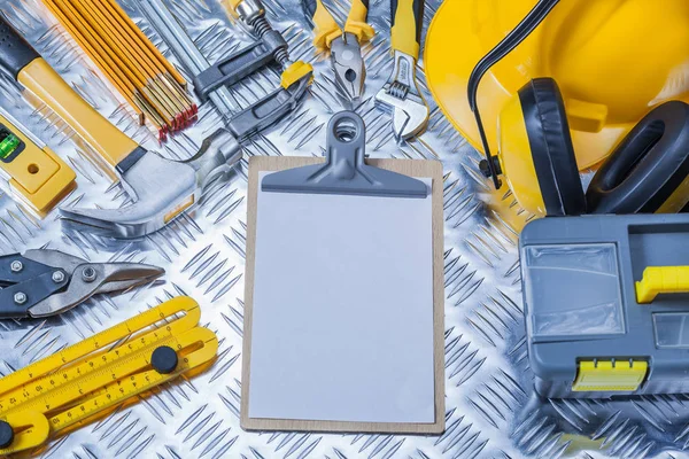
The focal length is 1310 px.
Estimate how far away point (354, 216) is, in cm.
108.3
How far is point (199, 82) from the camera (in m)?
1.113
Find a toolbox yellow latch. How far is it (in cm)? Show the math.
Pixel: (610, 375)
Opposite edges: (574, 380), (647, 372)
Size in pixels = sqrt((647 - 574)^2 + (380 - 372)^2) = 73 px
Actual size ≈ 5.4 cm
Distance = focal length * actual size / size in pixels = 1310 * 5.4 / 73 = 96.9 cm
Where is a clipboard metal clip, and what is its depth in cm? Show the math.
Pixel: (345, 168)
Opposite edges: (264, 177), (425, 184)
Size in pixels = sqrt((425 - 264)^2 + (184 - 177)^2) = 161 px
Actual size ≈ 13.4 cm
Distance = focal length * actual size / size in pixels = 1310 * 13.4 / 161 = 109.0 cm
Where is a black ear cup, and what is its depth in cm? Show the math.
Pixel: (551, 147)
Opposite edges: (536, 78), (567, 215)
Size in pixels = sqrt((567 - 536)^2 + (215 - 78)^2) = 140 px
Actual size ≈ 10.6 cm
Distance = focal length * actual size / size in pixels = 1310 * 10.6 / 140 = 99.2 cm
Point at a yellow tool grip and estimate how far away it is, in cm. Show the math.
Pixel: (76, 111)
Opposite edges: (24, 67), (126, 156)
Size in pixels = sqrt((126 - 24)^2 + (156 - 67)^2) = 135 px
Actual size ≈ 11.3 cm
Distance = focal length * actual size / size in pixels = 1310 * 11.3 / 135 = 109.7 cm
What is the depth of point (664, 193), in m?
0.972
